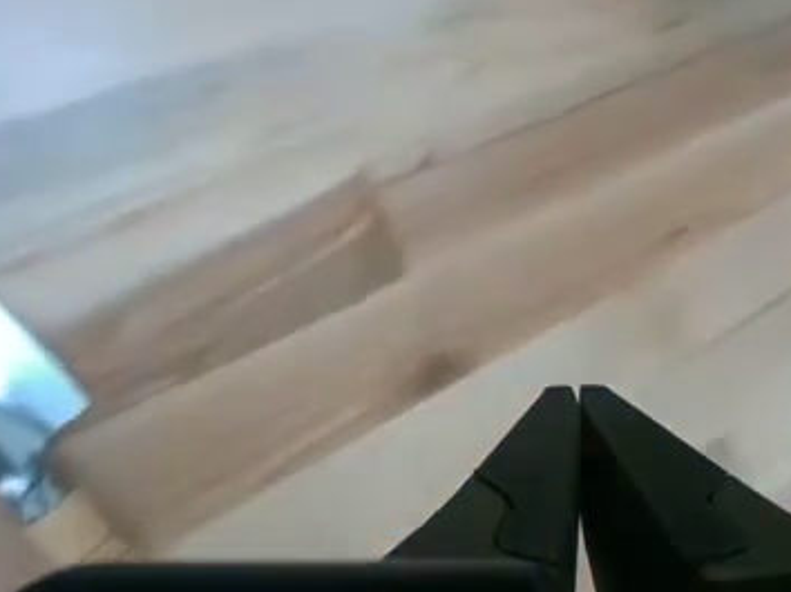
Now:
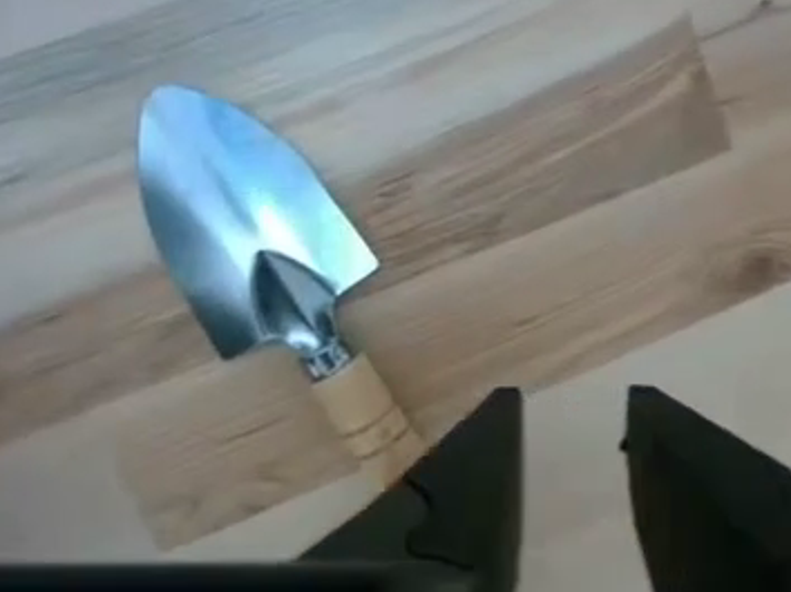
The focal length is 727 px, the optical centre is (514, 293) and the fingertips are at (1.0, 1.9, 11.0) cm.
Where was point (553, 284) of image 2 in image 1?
[261, 402]
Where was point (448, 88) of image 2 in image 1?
[150, 238]
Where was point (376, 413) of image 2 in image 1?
[91, 546]
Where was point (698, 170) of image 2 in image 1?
[381, 295]
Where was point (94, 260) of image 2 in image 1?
out of view
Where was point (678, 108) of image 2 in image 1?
[361, 244]
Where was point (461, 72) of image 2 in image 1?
[162, 224]
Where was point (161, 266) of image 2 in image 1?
out of view
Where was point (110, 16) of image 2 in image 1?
out of view
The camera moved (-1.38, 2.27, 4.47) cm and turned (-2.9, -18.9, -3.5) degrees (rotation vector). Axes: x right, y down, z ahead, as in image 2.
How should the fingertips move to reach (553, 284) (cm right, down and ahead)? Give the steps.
In image 1: (261, 402)
Lens distortion: small
Corrected for the turn = (261, 402) rotated by (2.9, 18.9, 3.5) degrees = (506, 352)
Parallax in y = 352 - 284 = 68 px
Pixels from centre = 352 - 293 = 59 px
Depth = (focal length × move down - pixels from centre × move ahead) / parallax = (727 × 2.27 - 59 × 4.47) / 68 = (1650.29 - 263.73) / 68 = 1386.56 / 68 = 20.4 cm
Right of the camera = (x - centre x) × depth / focal length = (553 - 514) × 20.4 / 727 = 1.1 cm
Down from the camera = (y - centre y) × depth / focal length = (284 - 293) × 20.4 / 727 = -0.3 cm
From the fingertips = (right, down, depth) - fingertips = (1.1, -0.3, 20.4) - (1.0, 1.9, 11.0) = (0.1, -2.2, 9.4) cm
Between the fingers? no
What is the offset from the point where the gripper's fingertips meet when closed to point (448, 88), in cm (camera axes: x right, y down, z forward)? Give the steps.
In image 1: (150, 238)
Lens distortion: small
Corrected for the turn = (150, 238) rotated by (2.9, 18.9, 3.5) degrees = (419, 195)
Parallax in y = 195 - 88 = 107 px
Pixels from centre = 195 - 293 = -98 px
Depth = (focal length × move down - pixels from centre × move ahead) / parallax = (727 × 2.27 - (-98) × 4.47) / 107 = (1650.29 - (-438.06)) / 107 = 2088.35 / 107 = 19.5 cm
Right of the camera = (x - centre x) × depth / focal length = (448 - 514) × 19.5 / 727 = -1.8 cm
Down from the camera = (y - centre y) × depth / focal length = (88 - 293) × 19.5 / 727 = -5.5 cm
From the fingertips = (right, down, depth) - fingertips = (-1.8, -5.5, 19.5) - (1.0, 1.9, 11.0) = (-2.8, -7.4, 8.5) cm
Between the fingers? no
